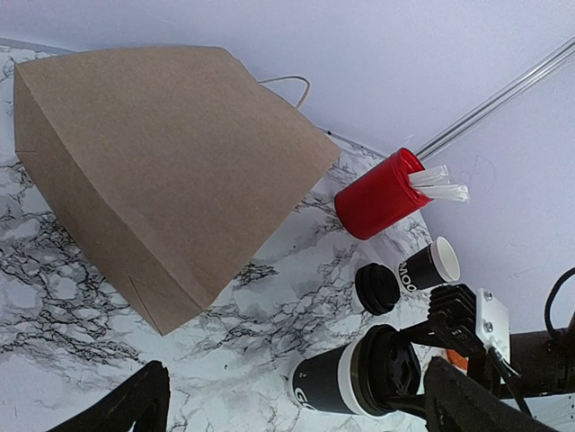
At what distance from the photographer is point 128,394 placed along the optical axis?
0.222 feet

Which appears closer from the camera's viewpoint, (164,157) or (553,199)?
(164,157)

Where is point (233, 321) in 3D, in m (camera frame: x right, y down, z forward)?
(-0.066, 0.110, 0.320)

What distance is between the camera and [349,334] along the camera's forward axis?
421 mm

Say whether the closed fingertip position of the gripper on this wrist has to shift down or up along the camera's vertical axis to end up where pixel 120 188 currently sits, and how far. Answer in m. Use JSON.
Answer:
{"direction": "up", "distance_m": 0.076}

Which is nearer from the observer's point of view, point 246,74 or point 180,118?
point 180,118

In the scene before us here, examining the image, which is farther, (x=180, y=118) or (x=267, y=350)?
(x=267, y=350)

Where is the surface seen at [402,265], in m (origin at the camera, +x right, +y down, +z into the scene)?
(0.214, 0.085, 0.561)

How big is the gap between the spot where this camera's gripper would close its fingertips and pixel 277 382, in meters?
0.26

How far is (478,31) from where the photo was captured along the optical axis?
0.48m

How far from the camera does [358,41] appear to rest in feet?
1.58

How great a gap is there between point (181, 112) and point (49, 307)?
0.725ft

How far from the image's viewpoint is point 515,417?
0.05 m

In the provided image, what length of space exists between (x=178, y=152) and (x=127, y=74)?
0.11 meters

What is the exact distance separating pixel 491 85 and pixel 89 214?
35.69 inches

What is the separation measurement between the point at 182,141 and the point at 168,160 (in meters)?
0.03

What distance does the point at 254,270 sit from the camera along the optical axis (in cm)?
37.1

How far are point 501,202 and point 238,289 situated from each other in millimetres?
735

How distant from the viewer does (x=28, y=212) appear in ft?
0.73

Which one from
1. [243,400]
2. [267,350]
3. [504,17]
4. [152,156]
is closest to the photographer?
[152,156]

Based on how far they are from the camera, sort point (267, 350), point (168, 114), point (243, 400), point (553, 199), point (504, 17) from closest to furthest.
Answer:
point (168, 114) → point (243, 400) → point (267, 350) → point (504, 17) → point (553, 199)

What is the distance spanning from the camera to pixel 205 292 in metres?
0.18

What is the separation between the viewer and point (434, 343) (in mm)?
265

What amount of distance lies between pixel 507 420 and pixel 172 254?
19.0cm

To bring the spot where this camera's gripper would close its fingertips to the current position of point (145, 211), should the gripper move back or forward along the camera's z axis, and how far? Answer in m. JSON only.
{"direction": "forward", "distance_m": 0.097}

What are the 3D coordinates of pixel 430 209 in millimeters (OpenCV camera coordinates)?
(422, -39, 866)

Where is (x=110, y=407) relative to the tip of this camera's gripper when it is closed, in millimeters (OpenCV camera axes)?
(-49, -4, -32)
